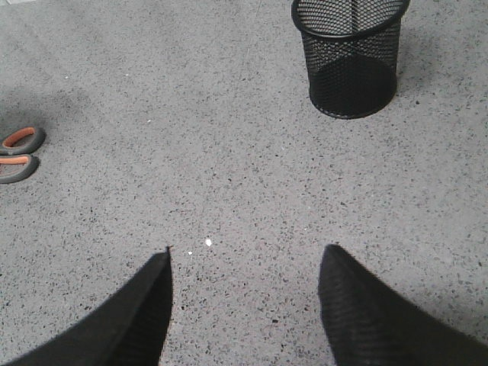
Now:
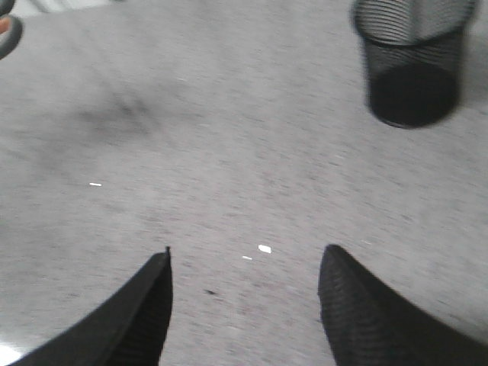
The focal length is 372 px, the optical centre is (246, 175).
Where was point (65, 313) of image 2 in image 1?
[1, 321]
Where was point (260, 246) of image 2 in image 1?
[204, 240]
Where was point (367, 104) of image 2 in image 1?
[309, 97]
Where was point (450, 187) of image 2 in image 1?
[385, 174]
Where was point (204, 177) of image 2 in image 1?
[149, 173]
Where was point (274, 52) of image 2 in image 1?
[220, 47]
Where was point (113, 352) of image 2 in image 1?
on the gripper
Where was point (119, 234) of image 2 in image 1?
[58, 236]
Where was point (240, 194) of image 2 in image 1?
[185, 189]
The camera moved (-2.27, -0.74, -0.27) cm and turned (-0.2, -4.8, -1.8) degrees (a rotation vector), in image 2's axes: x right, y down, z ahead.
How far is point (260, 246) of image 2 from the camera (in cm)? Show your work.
Match in image 1: (204, 240)
Lens distortion: small
With the camera's turn undone = (204, 240) rotated by (0.2, 4.8, 1.8) degrees = (233, 237)
Disparity in x = 233 - 260 = -27 px
Pixels from centre = 233 - 246 = -13 px
Depth = (focal length * move right - pixels from centre * move ahead) / disparity = (372 * (-2.27) - (-13) * (-0.27)) / (-27) = (-844.44 - 3.51) / (-27) = -847.95 / (-27) = 31.4 cm
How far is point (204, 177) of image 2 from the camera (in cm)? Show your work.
Match in image 1: (149, 173)
Lens distortion: small
With the camera's turn undone = (149, 173) rotated by (0.2, 4.8, 1.8) degrees = (182, 169)
Disparity in x = 182 - 204 = -22 px
Pixels from centre = 182 - 246 = -64 px
Depth = (focal length * move right - pixels from centre * move ahead) / disparity = (372 * (-2.27) - (-64) * (-0.27)) / (-22) = (-844.44 - 17.28) / (-22) = -861.72 / (-22) = 39.2 cm
